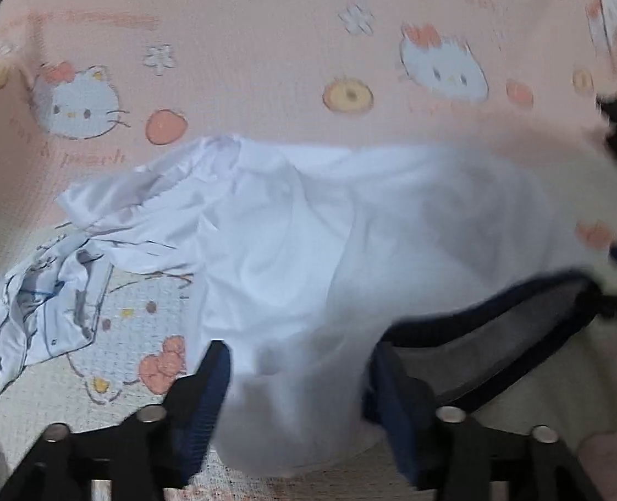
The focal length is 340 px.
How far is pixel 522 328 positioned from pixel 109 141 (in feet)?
1.794

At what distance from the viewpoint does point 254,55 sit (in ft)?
1.413

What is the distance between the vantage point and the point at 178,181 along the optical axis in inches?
13.69

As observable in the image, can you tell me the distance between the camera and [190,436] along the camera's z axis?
0.229 ft

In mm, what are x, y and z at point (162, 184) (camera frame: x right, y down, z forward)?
(-155, -71, 332)

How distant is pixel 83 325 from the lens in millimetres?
208

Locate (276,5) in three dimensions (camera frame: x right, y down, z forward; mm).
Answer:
(-44, -364, 406)

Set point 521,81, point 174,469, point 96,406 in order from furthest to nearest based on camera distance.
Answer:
point 521,81 > point 96,406 > point 174,469

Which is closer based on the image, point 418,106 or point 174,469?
point 174,469

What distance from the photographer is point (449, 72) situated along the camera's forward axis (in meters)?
0.449

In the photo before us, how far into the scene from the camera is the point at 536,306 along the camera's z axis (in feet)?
0.580

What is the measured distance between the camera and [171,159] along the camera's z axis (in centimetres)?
37.7

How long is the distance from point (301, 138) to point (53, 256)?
302 mm

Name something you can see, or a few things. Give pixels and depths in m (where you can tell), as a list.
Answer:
- white garment (331, 236)
- pink cartoon-cat blanket (249, 21): 0.415 m

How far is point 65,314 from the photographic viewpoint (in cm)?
20.3

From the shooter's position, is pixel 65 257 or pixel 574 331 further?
pixel 65 257

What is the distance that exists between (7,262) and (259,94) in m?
0.396

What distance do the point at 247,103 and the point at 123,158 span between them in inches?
7.79
